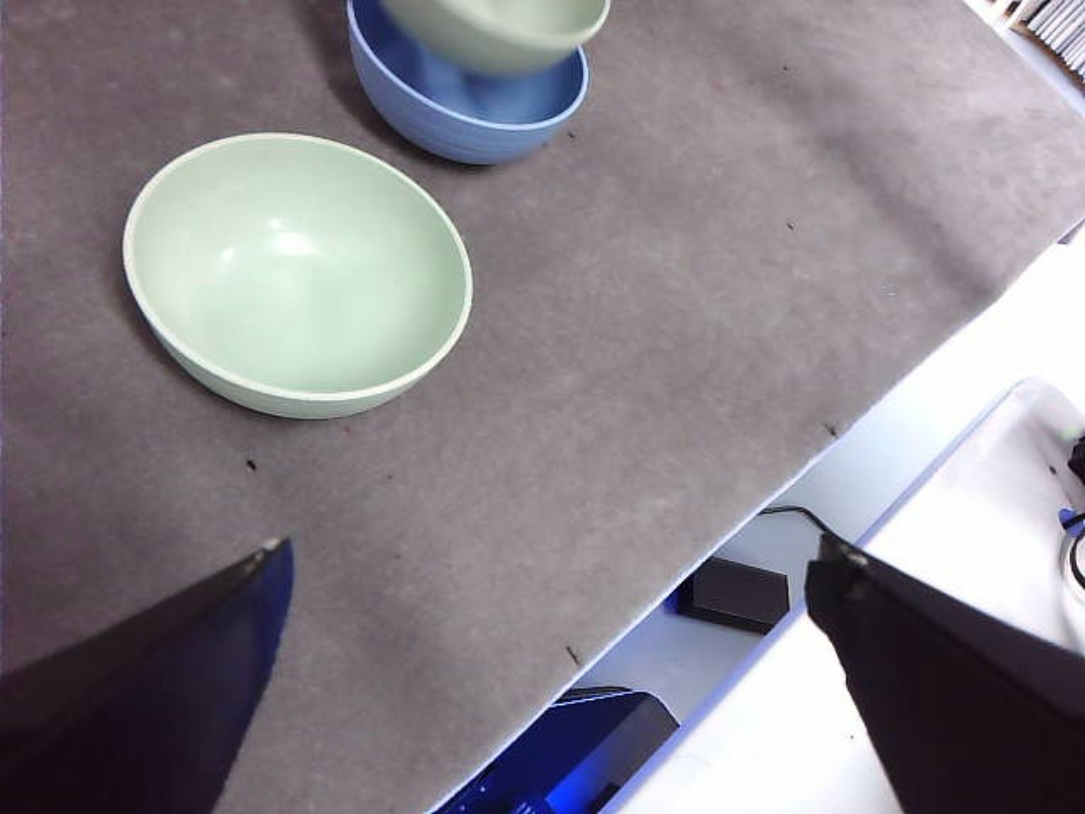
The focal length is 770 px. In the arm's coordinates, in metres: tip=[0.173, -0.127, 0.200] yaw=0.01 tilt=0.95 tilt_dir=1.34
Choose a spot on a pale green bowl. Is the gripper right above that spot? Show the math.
Pale green bowl: at (295, 270)
Going straight down, the gripper lands at: (387, 742)
Error right in the image: about -0.070 m
Error up in the image: about 0.206 m
Image right, in the arm's axes = (cos(yaw), sin(yaw)) = (cos(0.01), sin(0.01)) = (1.000, 0.010)
Image up, in the arm's axes = (-sin(yaw), cos(yaw)) = (-0.010, 1.000)
Move = error right * image right + error up * image up = -0.070 * (1.000, 0.010) + 0.206 * (-0.010, 1.000) = (-0.072, 0.205) m
New position = tip + move = (0.173, -0.127) + (-0.072, 0.205) = (0.101, 0.078) m
Length of the move = sqrt((-0.072)^2 + 0.205^2) = 0.217 m
Lined up (within 0.02 m)? 0.217 >= 0.02, so no
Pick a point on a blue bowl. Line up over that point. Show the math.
Blue bowl: at (450, 119)
Going straight down, the gripper lands at: (387, 742)
Error right in the image: about -0.009 m (measured parallel to the ground, though from here the point appears right of the landing spot)
Error up in the image: about 0.292 m
Image right, in the arm's axes = (cos(yaw), sin(yaw)) = (cos(0.01), sin(0.01)) = (1.000, 0.010)
Image up, in the arm's axes = (-sin(yaw), cos(yaw)) = (-0.010, 1.000)
Move = error right * image right + error up * image up = -0.009 * (1.000, 0.010) + 0.292 * (-0.010, 1.000) = (-0.012, 0.292) m
New position = tip + move = (0.173, -0.127) + (-0.012, 0.292) = (0.161, 0.165) m
Length of the move = sqrt((-0.012)^2 + 0.292^2) = 0.292 m
Lined up before the move (within 0.02 m)? 0.292 >= 0.02, so no
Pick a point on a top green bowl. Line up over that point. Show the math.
Top green bowl: at (502, 38)
Going straight down, the gripper lands at: (387, 742)
Error right in the image: about 0.010 m
Error up in the image: about 0.328 m
Image right, in the arm's axes = (cos(yaw), sin(yaw)) = (cos(0.01), sin(0.01)) = (1.000, 0.010)
Image up, in the arm's axes = (-sin(yaw), cos(yaw)) = (-0.010, 1.000)
Move = error right * image right + error up * image up = 0.010 * (1.000, 0.010) + 0.328 * (-0.010, 1.000) = (0.007, 0.328) m
New position = tip + move = (0.173, -0.127) + (0.007, 0.328) = (0.180, 0.201) m
Length of the move = sqrt(0.007^2 + 0.328^2) = 0.328 m
Lined up before the move (within 0.02 m)? 0.328 >= 0.02, so no
